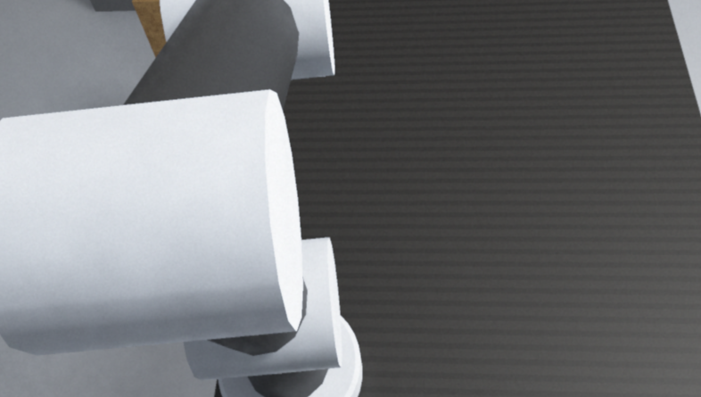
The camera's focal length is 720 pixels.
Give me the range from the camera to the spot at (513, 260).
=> 74.0 centimetres
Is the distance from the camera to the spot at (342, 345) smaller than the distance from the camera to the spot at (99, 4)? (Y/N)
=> Y
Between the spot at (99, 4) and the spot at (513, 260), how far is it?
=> 203.6 centimetres
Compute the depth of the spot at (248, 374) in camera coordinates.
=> 55.0 centimetres
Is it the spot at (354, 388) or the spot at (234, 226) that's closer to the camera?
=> The spot at (234, 226)
